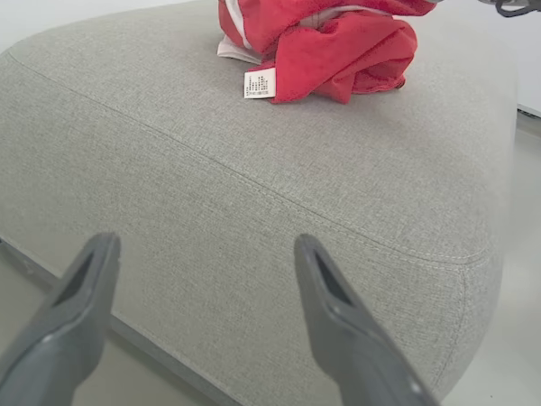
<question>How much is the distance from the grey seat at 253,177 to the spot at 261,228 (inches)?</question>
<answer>1.7 inches.</answer>
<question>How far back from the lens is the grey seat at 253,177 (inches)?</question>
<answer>14.3 inches.</answer>
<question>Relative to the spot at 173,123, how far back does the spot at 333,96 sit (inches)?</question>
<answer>2.3 inches.</answer>
